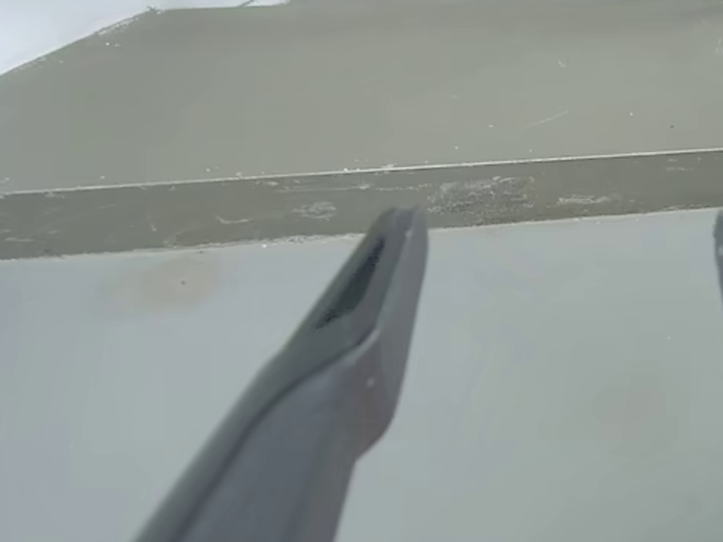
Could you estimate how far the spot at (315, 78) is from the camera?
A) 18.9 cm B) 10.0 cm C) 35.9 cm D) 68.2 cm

D) 68.2 cm

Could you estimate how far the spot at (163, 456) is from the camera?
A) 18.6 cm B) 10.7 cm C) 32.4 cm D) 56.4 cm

D) 56.4 cm

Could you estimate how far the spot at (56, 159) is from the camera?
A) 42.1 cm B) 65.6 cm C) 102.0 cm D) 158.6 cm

B) 65.6 cm

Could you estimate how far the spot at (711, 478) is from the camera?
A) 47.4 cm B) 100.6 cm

A) 47.4 cm

